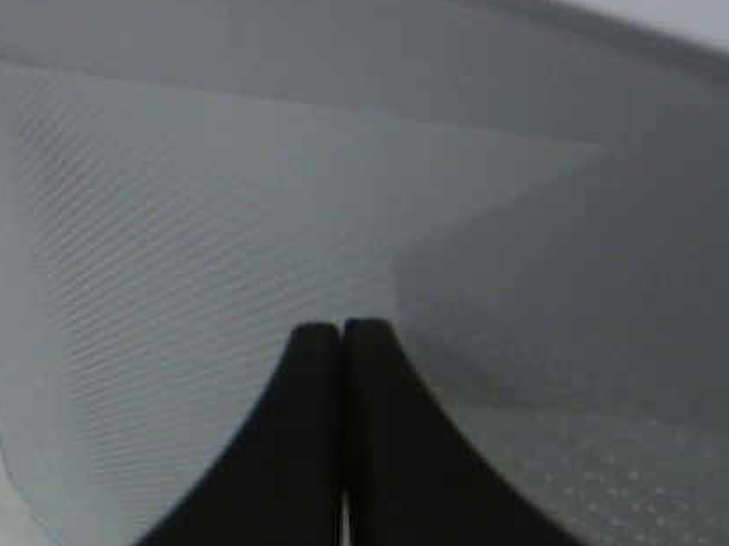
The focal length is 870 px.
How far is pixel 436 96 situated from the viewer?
0.106 m

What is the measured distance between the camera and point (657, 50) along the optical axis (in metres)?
0.086

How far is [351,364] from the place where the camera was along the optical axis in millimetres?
106

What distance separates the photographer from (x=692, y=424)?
106 millimetres

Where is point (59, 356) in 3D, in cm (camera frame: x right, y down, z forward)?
(-7.9, 2.1, 22.8)

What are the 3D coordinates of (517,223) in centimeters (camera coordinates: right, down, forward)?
(1.9, -0.6, 10.8)

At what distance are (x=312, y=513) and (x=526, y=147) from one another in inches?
1.94

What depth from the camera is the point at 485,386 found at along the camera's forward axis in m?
0.126

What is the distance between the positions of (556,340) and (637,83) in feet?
0.121

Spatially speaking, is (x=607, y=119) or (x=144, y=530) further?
(x=144, y=530)

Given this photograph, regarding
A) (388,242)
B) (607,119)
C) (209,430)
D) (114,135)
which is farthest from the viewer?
(209,430)

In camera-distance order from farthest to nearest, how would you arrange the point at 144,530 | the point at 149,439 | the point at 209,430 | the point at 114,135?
the point at 144,530, the point at 149,439, the point at 209,430, the point at 114,135

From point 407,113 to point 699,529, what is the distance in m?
0.063

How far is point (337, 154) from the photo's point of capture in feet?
0.402

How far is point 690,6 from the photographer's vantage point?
8.8cm

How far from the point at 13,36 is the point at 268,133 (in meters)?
0.069

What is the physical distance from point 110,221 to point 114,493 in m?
0.106

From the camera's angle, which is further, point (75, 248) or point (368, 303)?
point (75, 248)

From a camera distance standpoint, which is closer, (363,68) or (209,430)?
(363,68)

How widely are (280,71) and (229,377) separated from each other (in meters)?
0.074

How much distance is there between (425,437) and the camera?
8.9 cm

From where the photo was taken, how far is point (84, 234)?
0.186 m

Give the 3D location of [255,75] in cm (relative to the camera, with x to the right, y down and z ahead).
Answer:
(-1.6, -2.9, 12.6)
